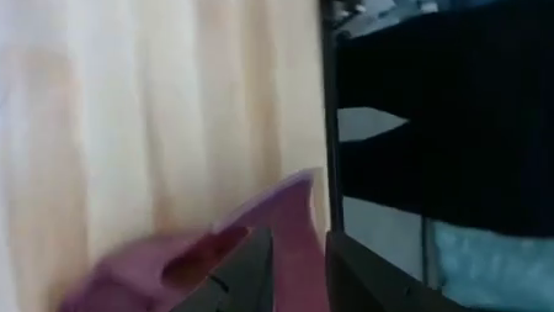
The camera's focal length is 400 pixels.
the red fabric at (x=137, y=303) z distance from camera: 0.238 meters
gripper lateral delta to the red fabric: 0.089 meters to the left
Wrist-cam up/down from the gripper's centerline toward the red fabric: down
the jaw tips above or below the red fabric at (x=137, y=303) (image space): above
